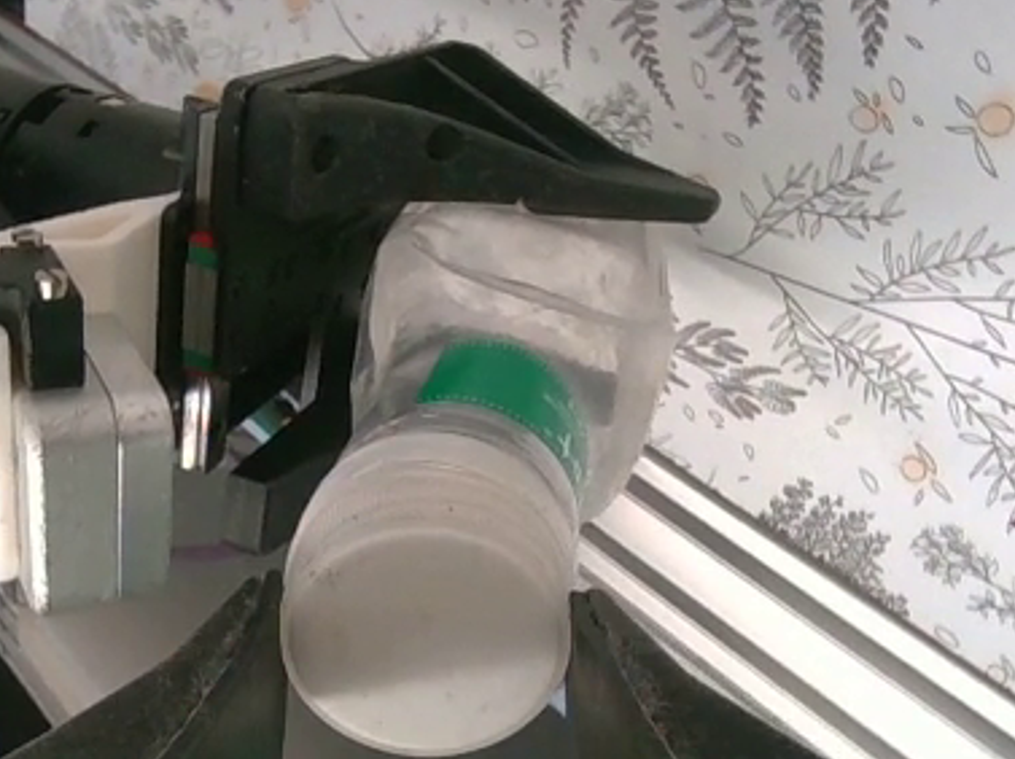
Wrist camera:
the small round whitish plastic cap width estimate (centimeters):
4
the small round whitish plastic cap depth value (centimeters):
13
